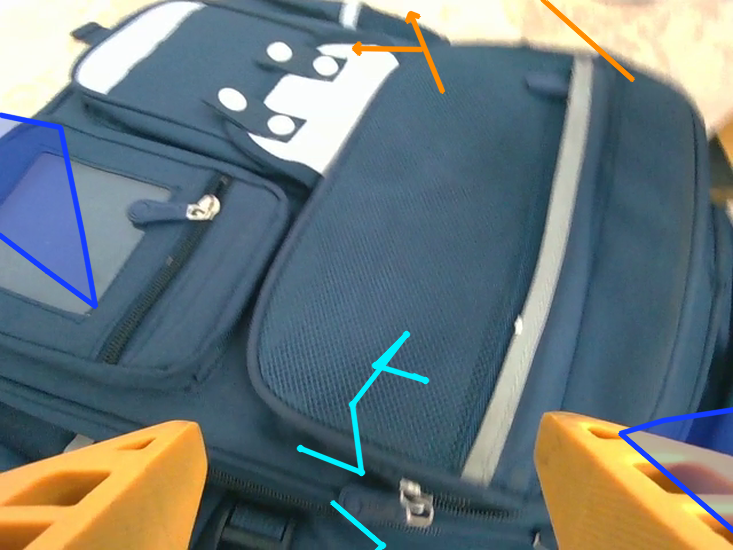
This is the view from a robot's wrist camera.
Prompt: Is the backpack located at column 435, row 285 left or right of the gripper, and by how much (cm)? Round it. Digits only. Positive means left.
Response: -3

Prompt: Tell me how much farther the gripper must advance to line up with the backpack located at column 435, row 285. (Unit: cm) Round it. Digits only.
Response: 11

